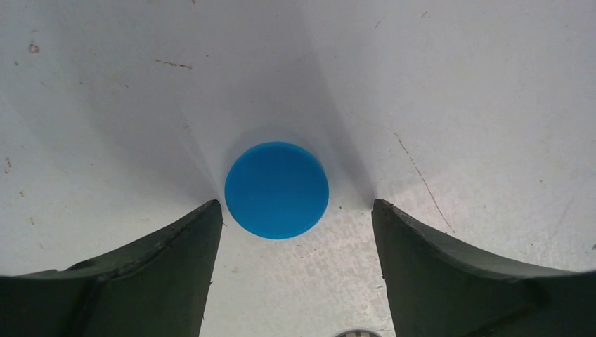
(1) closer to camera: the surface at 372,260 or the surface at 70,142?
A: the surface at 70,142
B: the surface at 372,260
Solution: A
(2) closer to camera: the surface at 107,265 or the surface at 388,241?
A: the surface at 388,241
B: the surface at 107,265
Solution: B
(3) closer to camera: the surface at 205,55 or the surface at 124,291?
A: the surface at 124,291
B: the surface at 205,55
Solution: A
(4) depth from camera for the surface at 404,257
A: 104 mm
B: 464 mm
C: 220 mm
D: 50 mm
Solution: A
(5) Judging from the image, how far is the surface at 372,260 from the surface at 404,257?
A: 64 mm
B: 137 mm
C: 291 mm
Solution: A
